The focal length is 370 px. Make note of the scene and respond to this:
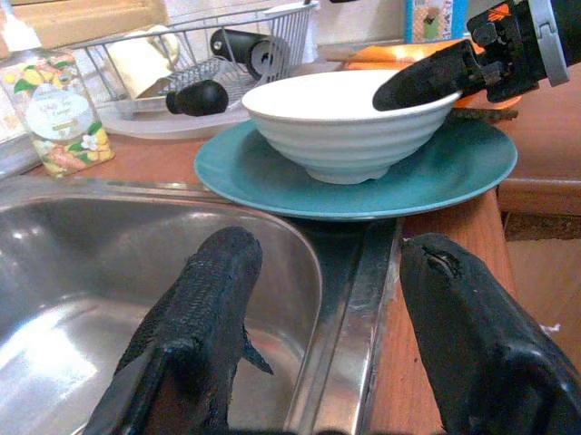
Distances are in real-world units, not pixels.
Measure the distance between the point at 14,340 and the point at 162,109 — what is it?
1.009 feet

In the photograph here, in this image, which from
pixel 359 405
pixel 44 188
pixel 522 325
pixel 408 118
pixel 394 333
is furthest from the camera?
pixel 44 188

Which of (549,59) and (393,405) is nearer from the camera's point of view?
(393,405)

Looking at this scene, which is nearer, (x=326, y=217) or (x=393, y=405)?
(x=393, y=405)

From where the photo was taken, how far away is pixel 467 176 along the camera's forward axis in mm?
245

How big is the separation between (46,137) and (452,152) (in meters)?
0.40

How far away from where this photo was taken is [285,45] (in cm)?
59.5

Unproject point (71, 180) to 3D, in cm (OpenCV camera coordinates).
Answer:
(-23.1, -4.1, 37.8)

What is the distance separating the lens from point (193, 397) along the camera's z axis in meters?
0.06

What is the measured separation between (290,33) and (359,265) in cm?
52.0

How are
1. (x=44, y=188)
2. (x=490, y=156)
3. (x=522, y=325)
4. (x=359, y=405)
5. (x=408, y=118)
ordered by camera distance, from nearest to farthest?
(x=522, y=325) < (x=359, y=405) < (x=408, y=118) < (x=490, y=156) < (x=44, y=188)

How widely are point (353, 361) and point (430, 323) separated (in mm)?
88

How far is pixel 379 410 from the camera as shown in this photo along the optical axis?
0.472ft

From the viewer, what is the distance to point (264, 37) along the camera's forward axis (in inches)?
22.10

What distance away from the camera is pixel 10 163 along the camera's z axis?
0.42 m

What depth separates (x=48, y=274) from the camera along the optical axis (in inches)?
15.08

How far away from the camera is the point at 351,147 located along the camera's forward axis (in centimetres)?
21.9

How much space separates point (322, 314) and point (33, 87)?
37.0 centimetres

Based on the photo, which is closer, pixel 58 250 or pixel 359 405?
pixel 359 405

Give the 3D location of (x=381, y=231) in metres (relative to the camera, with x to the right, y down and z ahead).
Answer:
(0.055, 0.008, 0.232)

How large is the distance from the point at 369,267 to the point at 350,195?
0.07 m

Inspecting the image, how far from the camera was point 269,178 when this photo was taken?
0.947 feet

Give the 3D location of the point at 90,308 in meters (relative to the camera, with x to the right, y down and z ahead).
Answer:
(-0.226, 0.099, 0.406)
